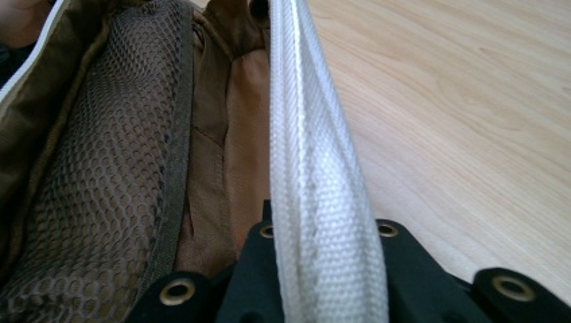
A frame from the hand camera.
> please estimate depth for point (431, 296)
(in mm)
56
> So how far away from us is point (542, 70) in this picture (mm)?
250
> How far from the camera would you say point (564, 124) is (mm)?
218
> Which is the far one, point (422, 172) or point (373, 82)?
point (373, 82)
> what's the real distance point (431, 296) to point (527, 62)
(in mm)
298
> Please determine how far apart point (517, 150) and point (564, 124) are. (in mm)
44
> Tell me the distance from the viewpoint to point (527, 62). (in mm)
257
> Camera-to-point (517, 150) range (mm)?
213
